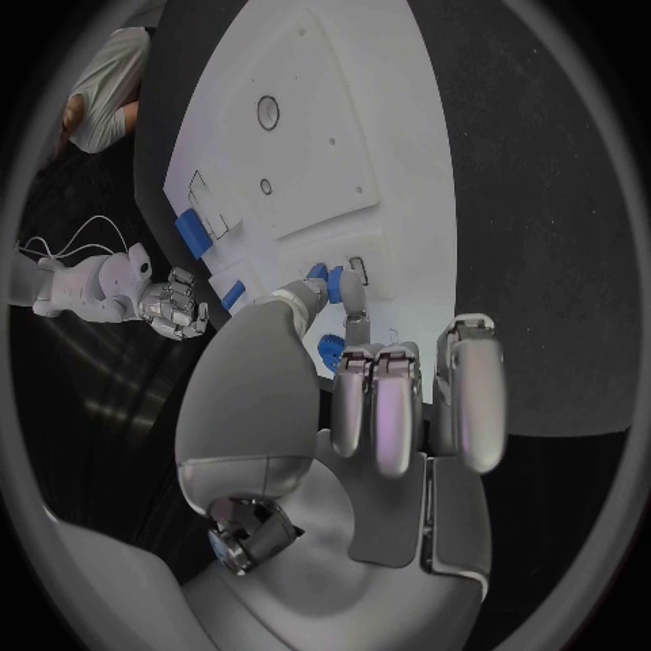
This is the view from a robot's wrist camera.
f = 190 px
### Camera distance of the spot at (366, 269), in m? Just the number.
0.146

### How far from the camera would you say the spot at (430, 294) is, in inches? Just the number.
5.5

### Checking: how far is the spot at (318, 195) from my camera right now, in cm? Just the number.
12.4

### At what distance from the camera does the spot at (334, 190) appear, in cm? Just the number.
11.7

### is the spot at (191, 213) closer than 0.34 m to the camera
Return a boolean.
true

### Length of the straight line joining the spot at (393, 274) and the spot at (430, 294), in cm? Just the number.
3.4

